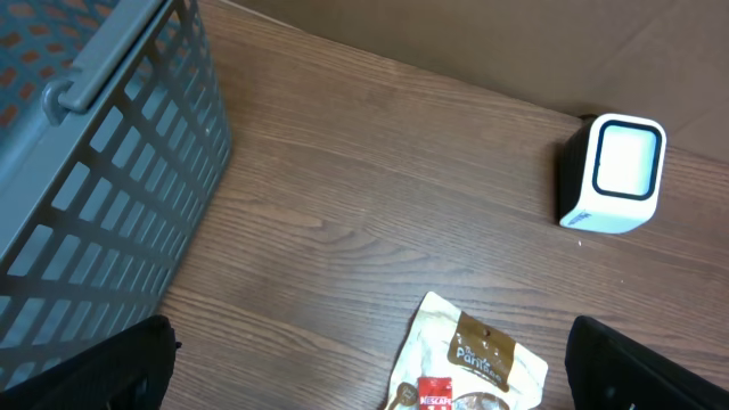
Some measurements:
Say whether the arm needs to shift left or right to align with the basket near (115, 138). Left.
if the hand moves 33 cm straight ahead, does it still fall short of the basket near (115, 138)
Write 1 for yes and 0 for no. 0
